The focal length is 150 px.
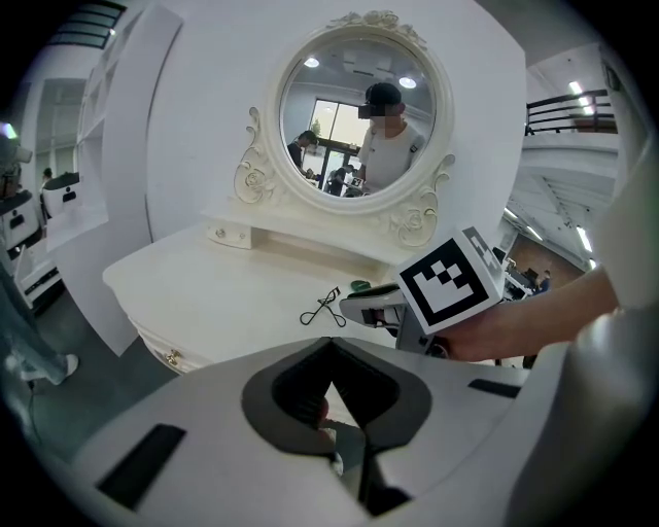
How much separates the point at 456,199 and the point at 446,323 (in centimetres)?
50.3

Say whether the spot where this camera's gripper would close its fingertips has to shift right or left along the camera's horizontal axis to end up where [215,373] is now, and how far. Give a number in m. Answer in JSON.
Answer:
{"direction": "left", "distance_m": 0.063}

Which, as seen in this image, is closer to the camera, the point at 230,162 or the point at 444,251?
the point at 444,251

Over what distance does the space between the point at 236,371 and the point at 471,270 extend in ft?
0.51

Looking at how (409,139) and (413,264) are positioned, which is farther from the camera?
(409,139)

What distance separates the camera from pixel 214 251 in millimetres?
367

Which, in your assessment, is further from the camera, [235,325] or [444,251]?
[235,325]

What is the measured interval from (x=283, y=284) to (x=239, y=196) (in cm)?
35.2

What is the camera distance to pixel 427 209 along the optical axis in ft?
1.34

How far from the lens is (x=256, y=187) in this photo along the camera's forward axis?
1.418 feet

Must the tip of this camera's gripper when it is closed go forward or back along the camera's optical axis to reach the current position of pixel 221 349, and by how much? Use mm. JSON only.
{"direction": "forward", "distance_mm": 66}

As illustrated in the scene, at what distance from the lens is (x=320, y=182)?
446mm

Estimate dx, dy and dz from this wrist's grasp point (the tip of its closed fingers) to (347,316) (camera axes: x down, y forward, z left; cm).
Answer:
(2.0, 9.8, -1.6)

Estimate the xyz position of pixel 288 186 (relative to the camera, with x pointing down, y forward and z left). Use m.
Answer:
(-0.225, 0.419, 0.120)

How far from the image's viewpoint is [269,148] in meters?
0.37

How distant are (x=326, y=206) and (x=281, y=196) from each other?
0.484 ft

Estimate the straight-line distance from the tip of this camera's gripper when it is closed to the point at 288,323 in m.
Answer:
0.17

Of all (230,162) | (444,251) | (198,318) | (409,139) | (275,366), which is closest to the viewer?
(275,366)

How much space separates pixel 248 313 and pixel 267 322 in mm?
38

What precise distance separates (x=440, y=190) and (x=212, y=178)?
76.2 centimetres

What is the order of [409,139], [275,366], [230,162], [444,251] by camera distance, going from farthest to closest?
[230,162] > [409,139] > [444,251] > [275,366]

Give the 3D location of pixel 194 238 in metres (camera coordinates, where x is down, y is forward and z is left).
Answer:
(-0.080, 0.391, 0.422)

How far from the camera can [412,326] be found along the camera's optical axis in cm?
12.3

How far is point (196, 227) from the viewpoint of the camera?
17.68 inches

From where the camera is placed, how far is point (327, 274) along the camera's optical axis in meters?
0.41

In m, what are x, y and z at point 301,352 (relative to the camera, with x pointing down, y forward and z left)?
(0.052, 0.084, 0.017)

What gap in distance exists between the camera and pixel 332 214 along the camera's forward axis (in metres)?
0.45
